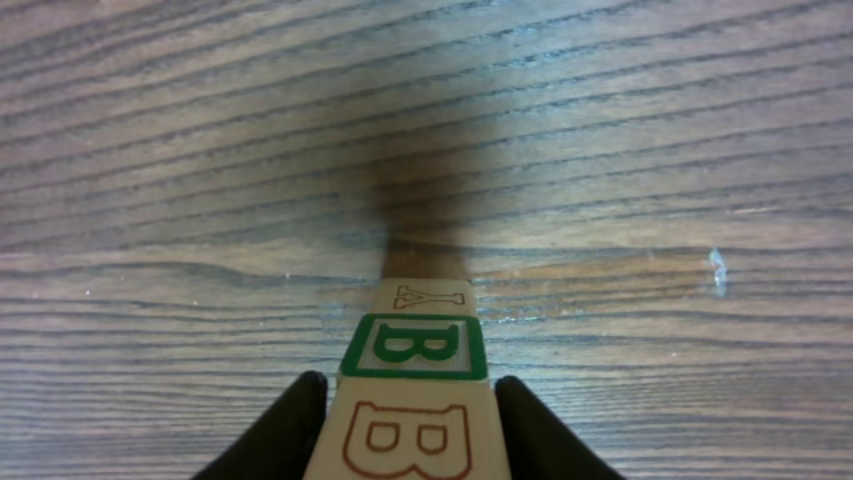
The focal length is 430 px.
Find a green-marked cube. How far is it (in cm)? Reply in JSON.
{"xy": [404, 346], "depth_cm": 9.7}
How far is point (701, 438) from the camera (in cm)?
15.2
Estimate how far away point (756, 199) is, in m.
0.130
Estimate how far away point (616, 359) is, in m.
0.146
